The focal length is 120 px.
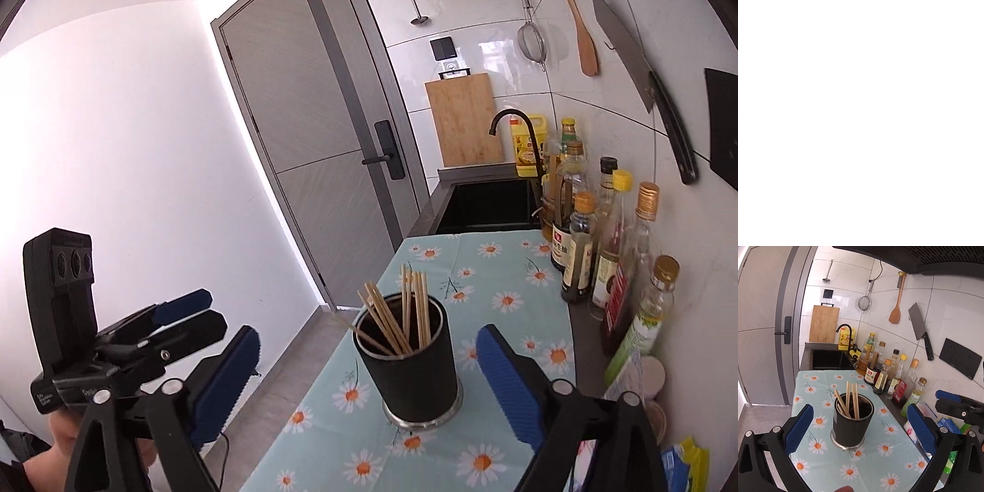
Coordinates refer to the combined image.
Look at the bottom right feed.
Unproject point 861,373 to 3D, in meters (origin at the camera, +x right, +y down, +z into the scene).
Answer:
(0.007, 0.027, 0.788)

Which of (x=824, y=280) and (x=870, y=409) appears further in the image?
(x=824, y=280)

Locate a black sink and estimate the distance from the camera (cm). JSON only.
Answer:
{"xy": [830, 360], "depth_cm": 115.6}

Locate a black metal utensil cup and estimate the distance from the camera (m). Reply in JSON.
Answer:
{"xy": [852, 426], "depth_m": 0.262}

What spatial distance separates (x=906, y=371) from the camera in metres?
0.557

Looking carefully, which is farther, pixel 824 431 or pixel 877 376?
pixel 877 376

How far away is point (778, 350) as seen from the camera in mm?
995

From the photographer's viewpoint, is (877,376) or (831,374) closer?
(877,376)

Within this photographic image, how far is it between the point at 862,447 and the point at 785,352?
1153 mm

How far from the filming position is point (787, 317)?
0.875 metres

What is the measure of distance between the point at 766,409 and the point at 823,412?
1446 millimetres

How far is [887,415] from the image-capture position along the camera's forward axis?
0.495 meters

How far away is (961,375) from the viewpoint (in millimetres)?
305

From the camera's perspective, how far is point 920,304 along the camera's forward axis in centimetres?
45.8

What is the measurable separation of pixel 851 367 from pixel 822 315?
571mm

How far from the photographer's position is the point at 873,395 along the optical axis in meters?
0.615

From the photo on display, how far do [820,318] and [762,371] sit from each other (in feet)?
3.005

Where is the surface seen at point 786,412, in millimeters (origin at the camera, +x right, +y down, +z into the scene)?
(-1011, 582, 1271)

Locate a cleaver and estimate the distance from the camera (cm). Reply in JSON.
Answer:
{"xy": [920, 329], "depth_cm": 47.1}

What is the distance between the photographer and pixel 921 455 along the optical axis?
12.15 inches

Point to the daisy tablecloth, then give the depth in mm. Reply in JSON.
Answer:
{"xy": [815, 460], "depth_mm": 253}
